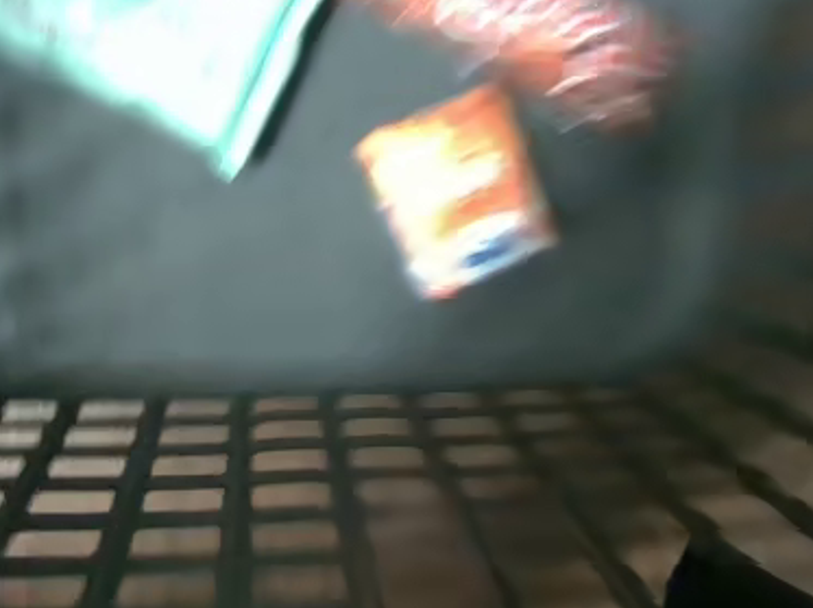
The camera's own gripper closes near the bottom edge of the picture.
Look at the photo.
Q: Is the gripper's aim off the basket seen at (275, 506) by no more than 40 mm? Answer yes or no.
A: no
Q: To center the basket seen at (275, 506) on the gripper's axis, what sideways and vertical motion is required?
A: 15 mm left / 82 mm down
